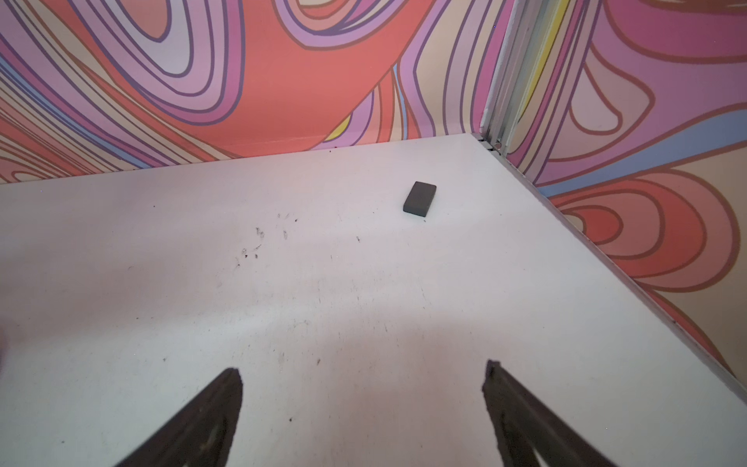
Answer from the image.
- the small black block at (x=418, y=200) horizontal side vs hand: right
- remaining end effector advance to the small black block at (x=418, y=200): 205 mm
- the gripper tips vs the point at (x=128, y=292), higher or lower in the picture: lower
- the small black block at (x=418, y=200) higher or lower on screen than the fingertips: higher
